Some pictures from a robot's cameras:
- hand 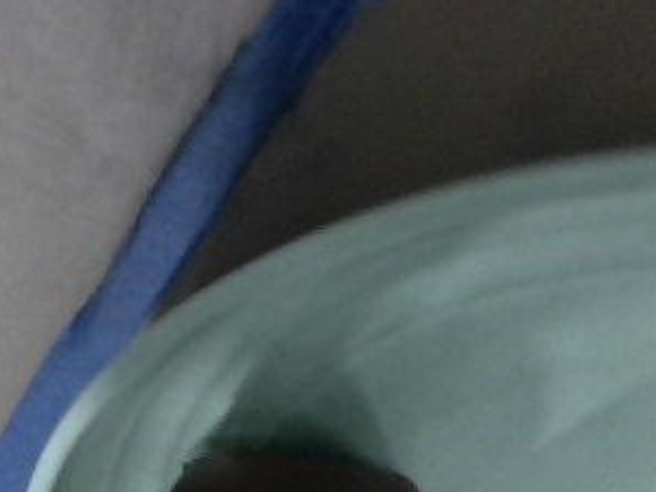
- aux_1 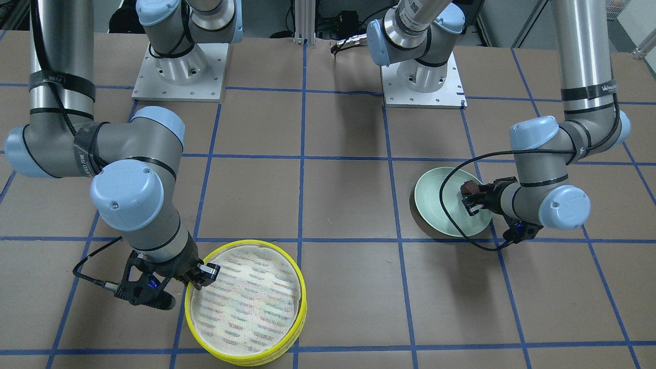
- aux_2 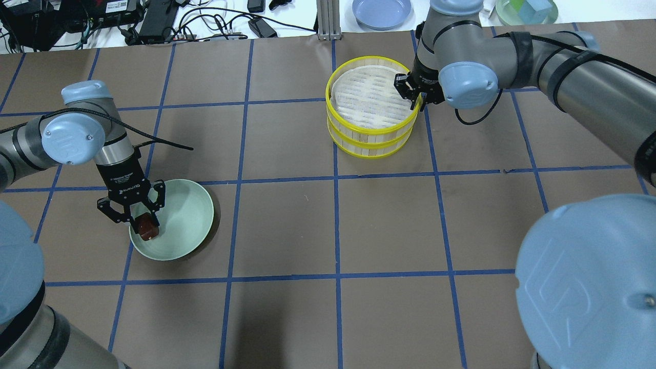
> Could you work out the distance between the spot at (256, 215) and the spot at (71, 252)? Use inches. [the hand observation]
1.2
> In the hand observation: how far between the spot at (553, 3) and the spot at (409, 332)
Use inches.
1.8
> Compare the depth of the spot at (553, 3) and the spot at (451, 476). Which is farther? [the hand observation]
spot at (451, 476)
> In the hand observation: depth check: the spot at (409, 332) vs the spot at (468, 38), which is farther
spot at (409, 332)
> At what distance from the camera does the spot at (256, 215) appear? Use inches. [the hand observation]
5.3
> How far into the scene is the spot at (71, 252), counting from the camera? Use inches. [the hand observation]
5.7
